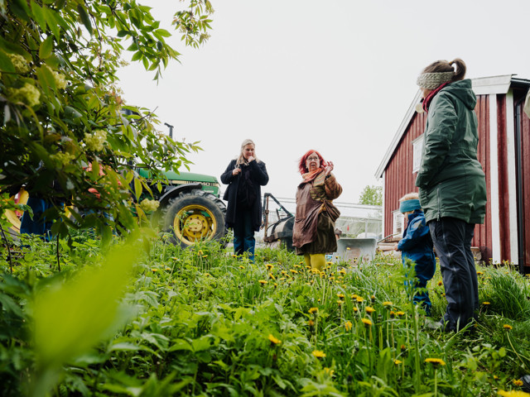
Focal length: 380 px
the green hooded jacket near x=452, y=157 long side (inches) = 34
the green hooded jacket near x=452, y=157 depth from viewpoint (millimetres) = 2427
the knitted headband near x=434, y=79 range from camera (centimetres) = 255
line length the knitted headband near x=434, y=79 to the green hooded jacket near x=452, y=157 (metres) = 0.56
